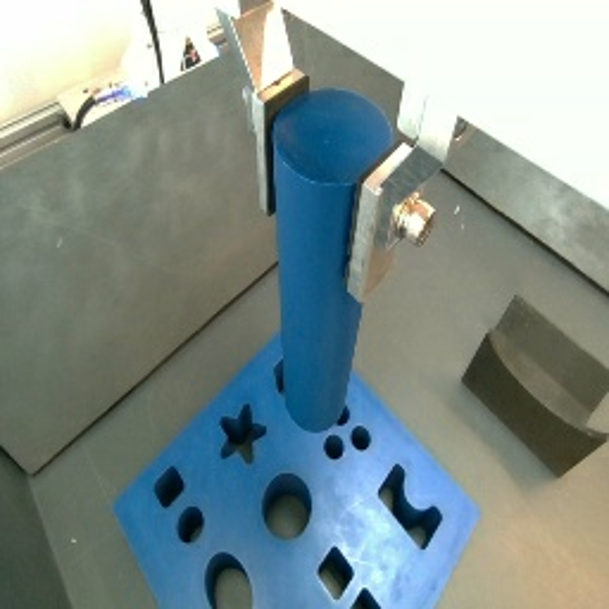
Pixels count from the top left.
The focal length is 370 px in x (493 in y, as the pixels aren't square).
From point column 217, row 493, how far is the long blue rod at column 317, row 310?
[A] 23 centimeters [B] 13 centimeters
A
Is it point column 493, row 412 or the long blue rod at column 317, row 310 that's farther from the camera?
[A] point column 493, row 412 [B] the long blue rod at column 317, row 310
A
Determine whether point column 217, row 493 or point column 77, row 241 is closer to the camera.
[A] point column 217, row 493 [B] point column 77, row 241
A
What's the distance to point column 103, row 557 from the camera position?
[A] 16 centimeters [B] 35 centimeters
B
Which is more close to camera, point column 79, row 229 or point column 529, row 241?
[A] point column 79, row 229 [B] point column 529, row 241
A
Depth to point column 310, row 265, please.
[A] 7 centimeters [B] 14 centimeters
B
